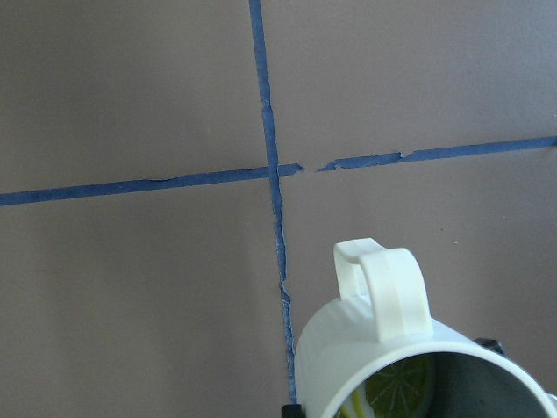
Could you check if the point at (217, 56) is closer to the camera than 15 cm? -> no
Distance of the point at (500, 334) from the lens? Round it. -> Around 43 cm.
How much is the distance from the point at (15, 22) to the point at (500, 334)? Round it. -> Around 54 cm.
